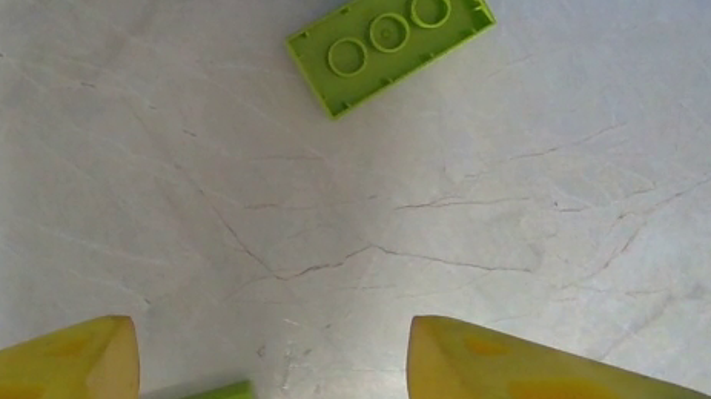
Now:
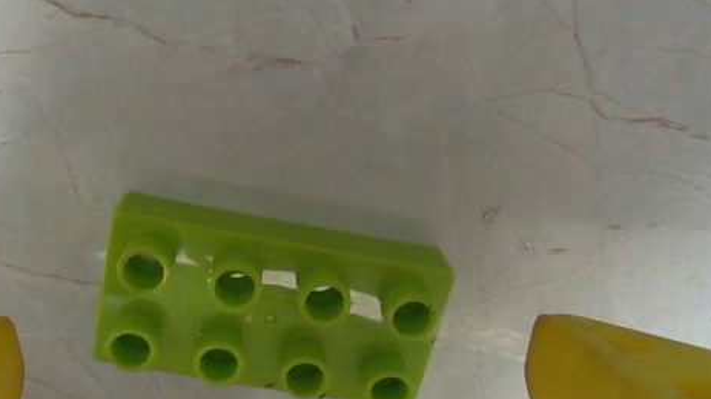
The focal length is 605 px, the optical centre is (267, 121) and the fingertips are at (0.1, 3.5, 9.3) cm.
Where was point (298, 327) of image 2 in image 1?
out of view
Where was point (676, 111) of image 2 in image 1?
[318, 259]
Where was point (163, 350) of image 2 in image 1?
out of view
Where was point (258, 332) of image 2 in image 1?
out of view
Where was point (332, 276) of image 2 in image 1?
out of view
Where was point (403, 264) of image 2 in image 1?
[228, 398]
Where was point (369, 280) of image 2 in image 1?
out of view
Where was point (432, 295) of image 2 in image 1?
out of view
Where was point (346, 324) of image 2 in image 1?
out of view
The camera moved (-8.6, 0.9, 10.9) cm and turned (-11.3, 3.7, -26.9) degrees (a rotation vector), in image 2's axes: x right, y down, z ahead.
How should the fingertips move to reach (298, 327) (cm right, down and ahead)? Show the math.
In image 1: out of view, so can't triangulate
Estimated depth ≈ 11.0 cm
Right of the camera = (x - centre x) * depth / focal length = (298 - 267) * 11.0 / 605 = 0.6 cm
Down from the camera = (y - centre y) * depth / focal length = (327 - 121) * 11.0 / 605 = 3.7 cm
Offset = (right, down, depth) - fingertips = (0.6, 3.7, 11.0) - (0.1, 3.5, 9.3) = (0.5, 0.2, 1.7) cm
Between the fingers? maybe
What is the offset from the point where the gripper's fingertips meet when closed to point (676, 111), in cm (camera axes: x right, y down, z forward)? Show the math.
In image 1: (318, 259)
Lens distortion: small
With the camera's turn undone = (318, 259) rotated by (11.3, -3.7, 26.9) degrees = (240, 140)
Shift in x = 240 - 676 = -436 px
Pixels from centre = 240 - 267 = -27 px
Depth = (focal length * move right - pixels from centre * move ahead) / shift = (605 * (-8.6) - (-27) * 10.9) / (-436) = (-5203 - (-294.3)) / (-436) = -4908.7 / (-436) = 11.3 cm
Right of the camera = (x - centre x) * depth / focal length = (676 - 267) * 11.3 / 605 = 7.6 cm
Down from the camera = (y - centre y) * depth / focal length = (111 - 121) * 11.3 / 605 = -0.2 cm
Offset = (right, down, depth) - fingertips = (7.6, -0.2, 11.3) - (0.1, 3.5, 9.3) = (7.5, -3.7, 2.0) cm
Between the fingers? no
